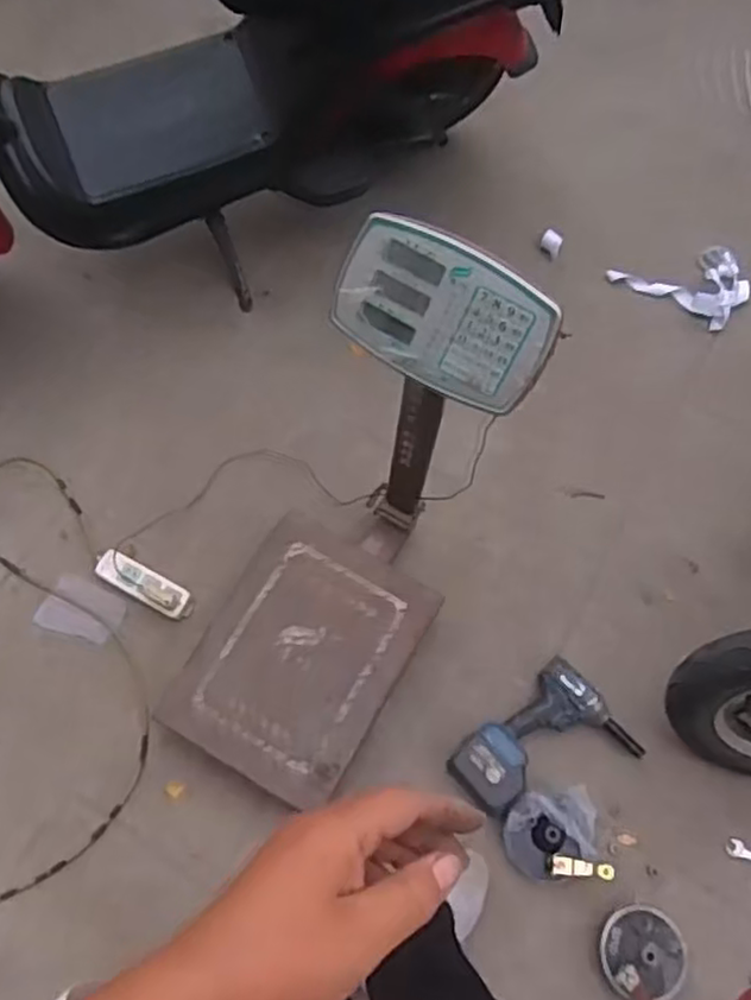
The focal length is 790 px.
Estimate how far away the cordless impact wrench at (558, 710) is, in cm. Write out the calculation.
Edges: (482, 810), (604, 699)
True size across the line of sight ≈ 26.4 cm
Size in pixels = sqrt((604 - 482)^2 + (810 - 699)^2) = 165 px
Distance = focal length * true size / size in pixels = 790 * 26.4 / 165 = 126.4 cm
